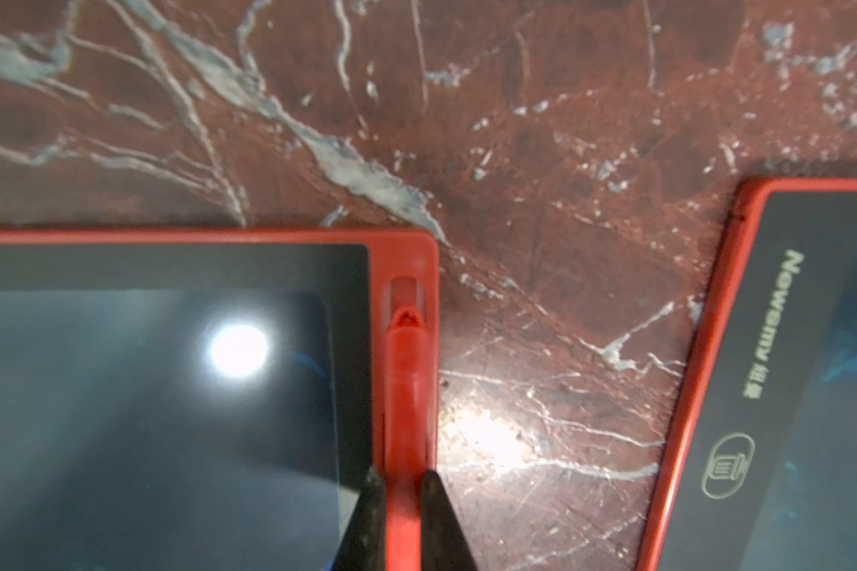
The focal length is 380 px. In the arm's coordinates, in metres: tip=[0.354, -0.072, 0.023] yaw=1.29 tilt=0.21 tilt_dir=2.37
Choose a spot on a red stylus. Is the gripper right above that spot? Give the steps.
Red stylus: at (405, 398)
Going straight down, the gripper lands at: (402, 485)
Offset right in the picture ≈ 0.001 m
Offset up in the picture ≈ 0.025 m
Picture right, in the arm's axes = (cos(yaw), sin(yaw)) = (cos(1.29), sin(1.29)) = (0.277, 0.961)
Picture up, in the arm's axes = (-sin(yaw), cos(yaw)) = (-0.961, 0.277)
Move = offset right × picture right + offset up × picture up = 0.001 × (0.277, 0.961) + 0.025 × (-0.961, 0.277) = (-0.024, 0.008) m
Goal = tip + move = (0.354, -0.072) + (-0.024, 0.008) = (0.330, -0.064) m
Length of the move = √((-0.024)² + 0.008²) = 0.025 m
Lined up (within 0.02 m)? 0.025 ≥ 0.02, so no
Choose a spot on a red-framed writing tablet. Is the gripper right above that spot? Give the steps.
Red-framed writing tablet: at (95, 433)
Going straight down, the gripper lands at: (402, 485)
Offset right in the picture ≈ -0.072 m
Offset up in the picture ≈ 0.016 m
Picture right, in the arm's axes = (cos(yaw), sin(yaw)) = (cos(1.29), sin(1.29)) = (0.277, 0.961)
Picture up, in the arm's axes = (-sin(yaw), cos(yaw)) = (-0.961, 0.277)
Move = offset right × picture right + offset up × picture up = -0.072 × (0.277, 0.961) + 0.016 × (-0.961, 0.277) = (-0.035, -0.065) m
Goal = tip + move = (0.354, -0.072) + (-0.035, -0.065) = (0.319, -0.137) m
Length of the move = √((-0.035)² + (-0.065)²) = 0.074 m
Lined up (within 0.02 m)? 0.074 ≥ 0.02, so no
